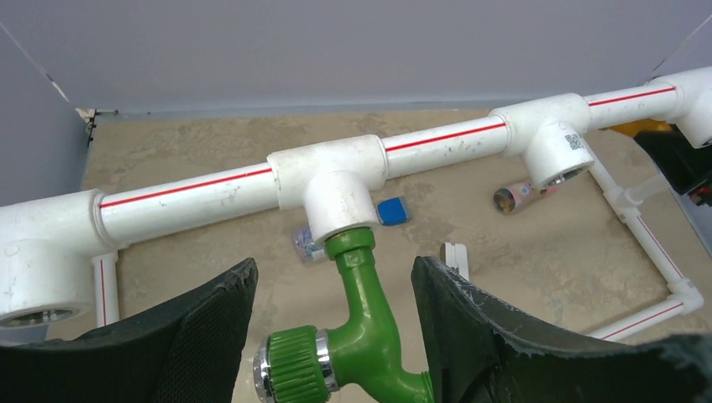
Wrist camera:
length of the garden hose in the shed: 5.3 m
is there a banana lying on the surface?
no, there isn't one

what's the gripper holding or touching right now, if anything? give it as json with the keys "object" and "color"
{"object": "faucet", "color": "green"}

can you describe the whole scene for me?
a white pipe frame with red stripes stands over a brownish surface with grey walls around it. a green tap sits below one of the pipe fittings, between two black gripper fingers. a few small items, including a blue-capped one, are lying on the surface behind.

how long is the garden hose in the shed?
the garden hose in the shed is 5.3 m long.

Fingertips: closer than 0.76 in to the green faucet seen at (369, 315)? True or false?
False.

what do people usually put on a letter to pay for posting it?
a postage stamp

